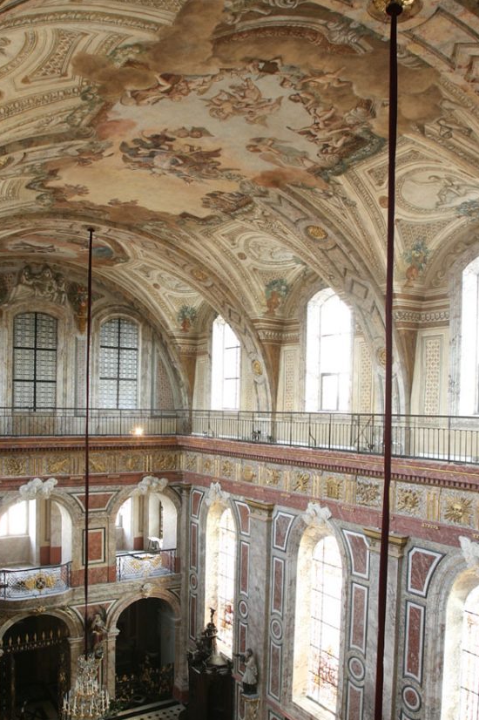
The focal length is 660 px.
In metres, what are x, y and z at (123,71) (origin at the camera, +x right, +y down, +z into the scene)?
(-1.36, -3.34, 8.10)

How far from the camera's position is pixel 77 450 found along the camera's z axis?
17.6 m

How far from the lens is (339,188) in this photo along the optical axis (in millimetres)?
10922

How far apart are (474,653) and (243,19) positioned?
31.3 ft

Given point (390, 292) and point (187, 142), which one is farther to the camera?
point (187, 142)

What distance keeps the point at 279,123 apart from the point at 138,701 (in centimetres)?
1603

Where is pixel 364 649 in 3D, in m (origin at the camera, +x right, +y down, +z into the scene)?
(2.32, 5.37, 11.91)

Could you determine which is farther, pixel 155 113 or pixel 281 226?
pixel 281 226

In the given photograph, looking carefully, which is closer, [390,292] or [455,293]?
[390,292]

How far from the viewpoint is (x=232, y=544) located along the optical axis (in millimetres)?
17521

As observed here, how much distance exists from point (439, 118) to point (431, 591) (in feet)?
23.2

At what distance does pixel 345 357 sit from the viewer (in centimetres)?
1482

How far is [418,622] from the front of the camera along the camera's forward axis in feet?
35.4

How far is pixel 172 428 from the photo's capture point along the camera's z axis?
822 inches

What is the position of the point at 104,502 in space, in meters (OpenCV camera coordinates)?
(-3.74, 3.94, 18.01)

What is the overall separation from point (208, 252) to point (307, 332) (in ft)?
9.68

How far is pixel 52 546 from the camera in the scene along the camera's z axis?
2025cm

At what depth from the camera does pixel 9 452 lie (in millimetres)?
16649

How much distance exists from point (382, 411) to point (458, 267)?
3.05 meters

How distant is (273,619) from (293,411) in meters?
4.79

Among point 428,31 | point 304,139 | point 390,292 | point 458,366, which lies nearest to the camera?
point 390,292

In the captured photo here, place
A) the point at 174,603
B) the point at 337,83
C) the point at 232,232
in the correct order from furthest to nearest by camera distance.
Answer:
the point at 174,603
the point at 232,232
the point at 337,83

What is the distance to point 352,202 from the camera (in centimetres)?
1104
